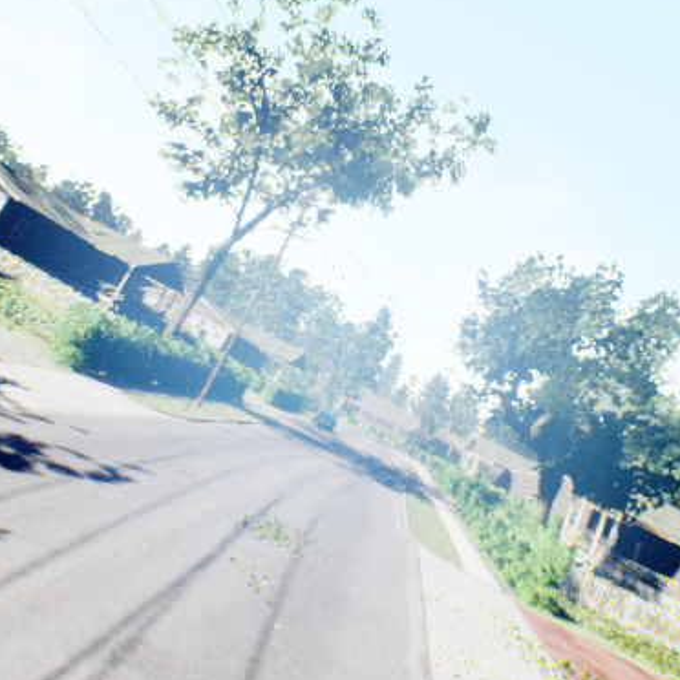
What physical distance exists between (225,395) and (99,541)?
3008 centimetres

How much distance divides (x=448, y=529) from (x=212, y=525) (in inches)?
697

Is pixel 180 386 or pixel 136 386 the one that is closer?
pixel 136 386

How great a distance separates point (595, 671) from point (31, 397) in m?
14.8

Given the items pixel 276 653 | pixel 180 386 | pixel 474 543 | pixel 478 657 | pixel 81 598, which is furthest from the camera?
pixel 180 386

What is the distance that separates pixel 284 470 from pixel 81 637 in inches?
615

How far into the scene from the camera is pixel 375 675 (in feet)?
27.6

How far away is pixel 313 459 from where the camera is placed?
95.7 feet

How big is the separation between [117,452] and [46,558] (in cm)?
619

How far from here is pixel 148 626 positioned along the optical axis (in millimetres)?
6991

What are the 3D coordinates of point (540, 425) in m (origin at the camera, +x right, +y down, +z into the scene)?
(8.74, 3.60, 25.06)

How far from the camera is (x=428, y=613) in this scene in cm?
1249

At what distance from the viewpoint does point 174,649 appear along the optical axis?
6.76 m

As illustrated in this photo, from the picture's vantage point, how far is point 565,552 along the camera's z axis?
742 inches

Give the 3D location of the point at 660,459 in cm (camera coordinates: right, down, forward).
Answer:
(1298, 477, 2306)

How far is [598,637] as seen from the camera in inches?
750

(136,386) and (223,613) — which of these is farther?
(136,386)

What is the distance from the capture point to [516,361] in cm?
2529

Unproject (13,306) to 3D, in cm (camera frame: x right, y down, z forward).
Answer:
(-1458, -168, 2790)

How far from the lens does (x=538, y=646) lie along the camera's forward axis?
1405 centimetres

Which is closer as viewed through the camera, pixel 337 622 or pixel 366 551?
pixel 337 622

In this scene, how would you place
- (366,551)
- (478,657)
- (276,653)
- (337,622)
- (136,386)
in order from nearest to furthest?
(276,653)
(337,622)
(478,657)
(366,551)
(136,386)

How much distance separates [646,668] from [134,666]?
17387 millimetres
